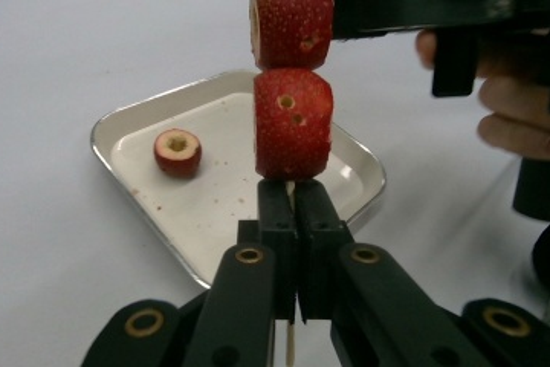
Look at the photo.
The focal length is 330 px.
i wonder if the red fruit chunk @ (292, 94) is wider than 1.2 in nope
Using depth, how far is the red fruit chunk @ (292, 94) from the tray @ (193, 210), in inches? Just the number. 5.0
How long does the red fruit chunk @ (292, 94) measure from end to end, in inches? Just the number. 1.1
